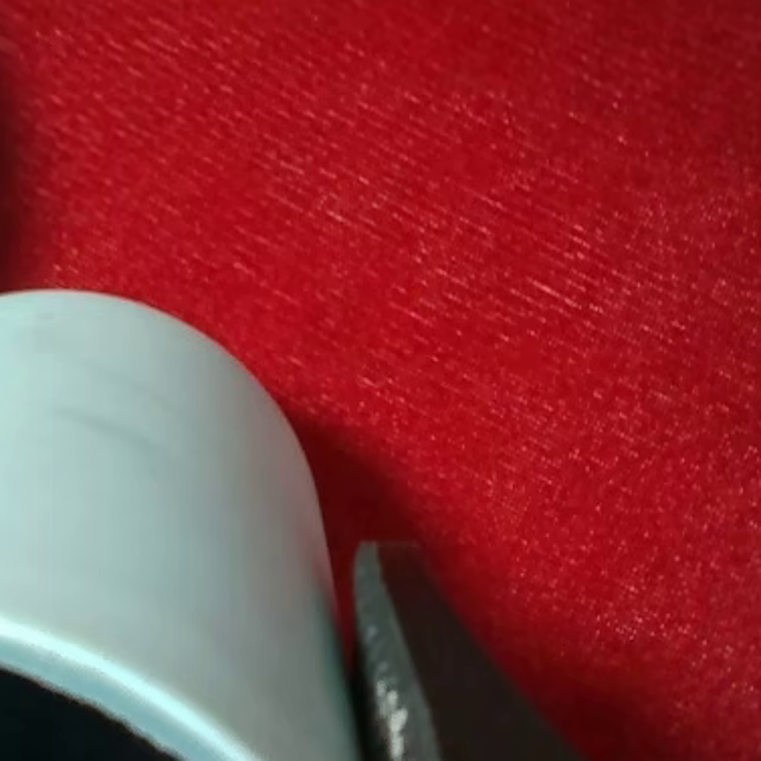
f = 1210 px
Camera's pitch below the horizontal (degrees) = 87
